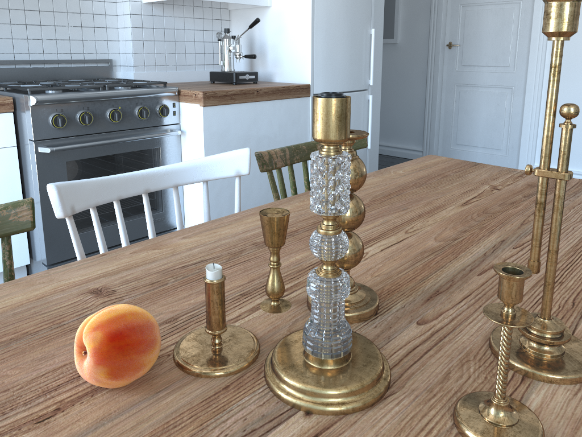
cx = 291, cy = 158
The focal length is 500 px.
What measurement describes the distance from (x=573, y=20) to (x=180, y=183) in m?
0.83

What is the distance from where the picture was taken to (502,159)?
4.53m

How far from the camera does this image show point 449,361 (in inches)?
22.6

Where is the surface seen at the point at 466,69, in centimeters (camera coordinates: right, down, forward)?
(162, -83, 463)

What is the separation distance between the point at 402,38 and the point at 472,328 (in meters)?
4.63

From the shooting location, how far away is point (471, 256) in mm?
870

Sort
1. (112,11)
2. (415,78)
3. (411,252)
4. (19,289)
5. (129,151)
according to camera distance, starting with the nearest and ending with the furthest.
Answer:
1. (19,289)
2. (411,252)
3. (129,151)
4. (112,11)
5. (415,78)

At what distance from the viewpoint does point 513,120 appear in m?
4.41

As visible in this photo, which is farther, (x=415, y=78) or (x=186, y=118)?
(x=415, y=78)

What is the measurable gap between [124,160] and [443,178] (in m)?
1.51

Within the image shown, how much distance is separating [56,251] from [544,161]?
2084mm

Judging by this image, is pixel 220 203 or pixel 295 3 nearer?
pixel 220 203

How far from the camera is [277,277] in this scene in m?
0.68

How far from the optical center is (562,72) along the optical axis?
404 cm

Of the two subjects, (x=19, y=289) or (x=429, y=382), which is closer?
(x=429, y=382)

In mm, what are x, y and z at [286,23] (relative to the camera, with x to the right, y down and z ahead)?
(-25, -806, 2975)

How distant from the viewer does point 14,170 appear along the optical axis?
2114mm

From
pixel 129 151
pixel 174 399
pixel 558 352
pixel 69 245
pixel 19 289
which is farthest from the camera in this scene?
pixel 129 151

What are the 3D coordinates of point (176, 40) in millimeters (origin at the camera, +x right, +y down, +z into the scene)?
(-691, -712, 3021)

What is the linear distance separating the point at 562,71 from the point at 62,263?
3.87m

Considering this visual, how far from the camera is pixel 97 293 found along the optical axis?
2.39ft

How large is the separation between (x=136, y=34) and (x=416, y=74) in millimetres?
2979

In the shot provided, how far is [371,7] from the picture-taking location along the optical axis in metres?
3.26
